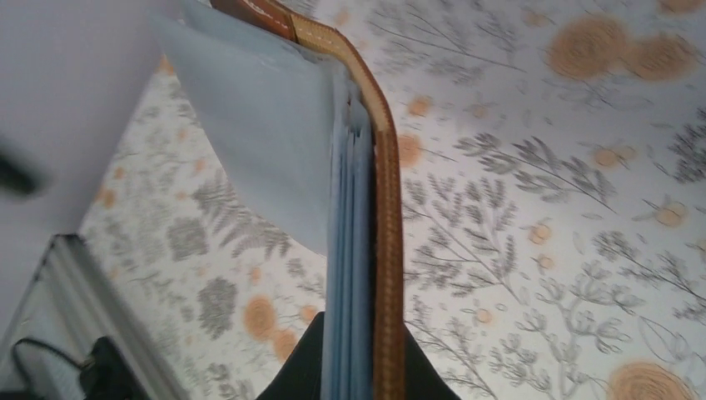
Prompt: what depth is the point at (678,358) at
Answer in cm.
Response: 19.6 cm

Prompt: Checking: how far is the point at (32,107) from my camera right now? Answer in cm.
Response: 44.6 cm

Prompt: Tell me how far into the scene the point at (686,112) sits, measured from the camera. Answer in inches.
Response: 8.3 in

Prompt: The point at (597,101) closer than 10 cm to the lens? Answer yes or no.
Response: No

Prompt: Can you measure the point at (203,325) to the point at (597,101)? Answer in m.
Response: 0.397 m

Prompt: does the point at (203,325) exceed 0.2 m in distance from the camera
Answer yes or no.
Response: Yes

